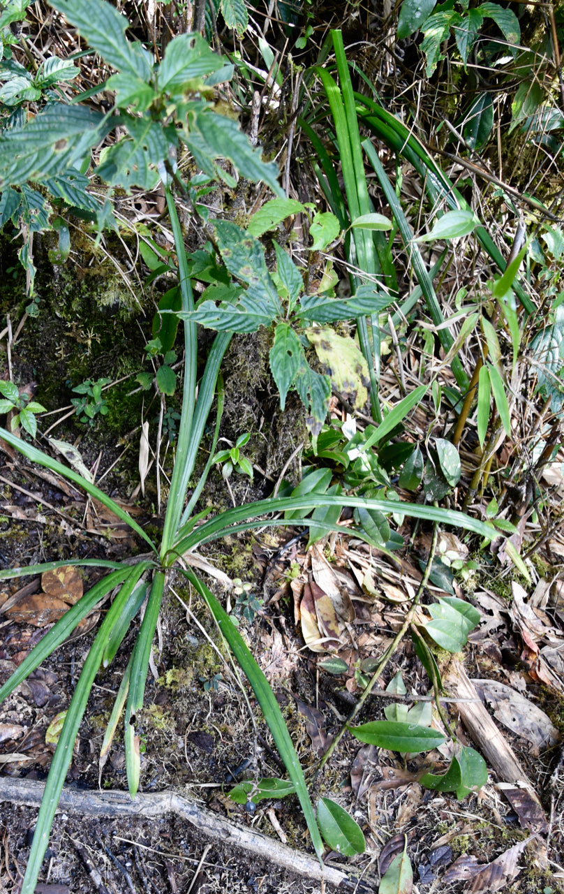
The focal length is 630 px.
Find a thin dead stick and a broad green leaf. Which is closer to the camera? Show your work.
Thin dead stick: at (387, 654), depth ≈ 57.6 cm
Broad green leaf: at (264, 705), depth ≈ 47.5 cm
Comparison: 47.5 < 57.6
Closer: broad green leaf
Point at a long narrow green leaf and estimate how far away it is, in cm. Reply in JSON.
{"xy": [188, 388], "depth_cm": 55.2}
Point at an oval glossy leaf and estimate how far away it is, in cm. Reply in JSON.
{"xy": [398, 736], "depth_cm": 53.0}
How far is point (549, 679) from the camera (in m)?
0.637
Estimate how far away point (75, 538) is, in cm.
59.0
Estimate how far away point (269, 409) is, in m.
0.637
